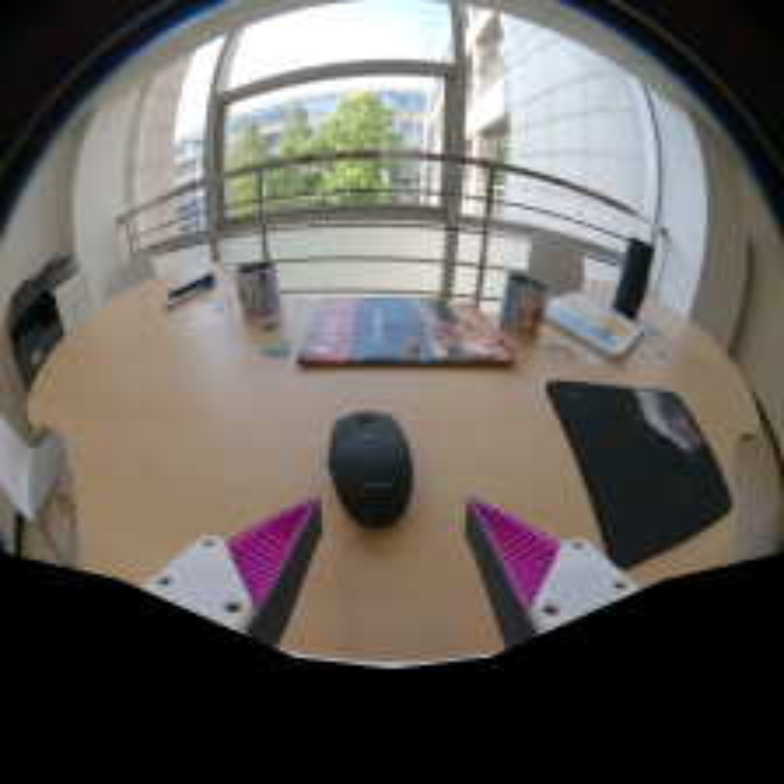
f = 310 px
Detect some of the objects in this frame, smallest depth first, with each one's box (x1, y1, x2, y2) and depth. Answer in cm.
- black computer mouse: [329, 413, 413, 528]; 22.1 cm
- printed mug: [500, 270, 553, 336]; 40.3 cm
- large hardcover book: [298, 298, 514, 368]; 42.8 cm
- white paper booklet: [546, 294, 644, 360]; 46.6 cm
- black cylindrical speaker: [612, 238, 654, 318]; 54.3 cm
- white chair: [528, 231, 584, 298]; 118.6 cm

